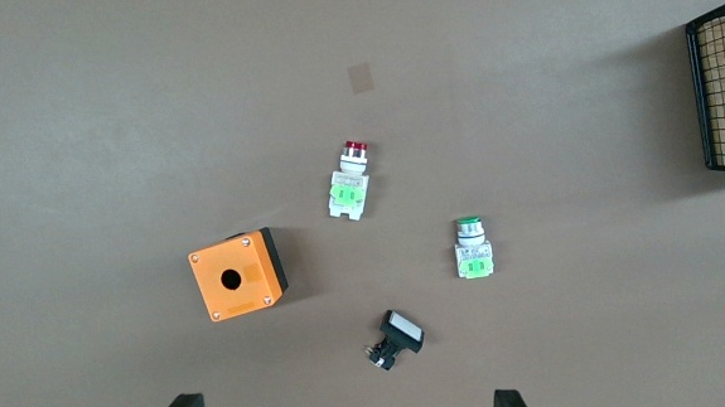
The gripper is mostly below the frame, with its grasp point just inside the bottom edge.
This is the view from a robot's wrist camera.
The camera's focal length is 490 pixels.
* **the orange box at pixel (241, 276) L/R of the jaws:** left
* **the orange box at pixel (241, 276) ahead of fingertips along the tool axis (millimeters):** 332
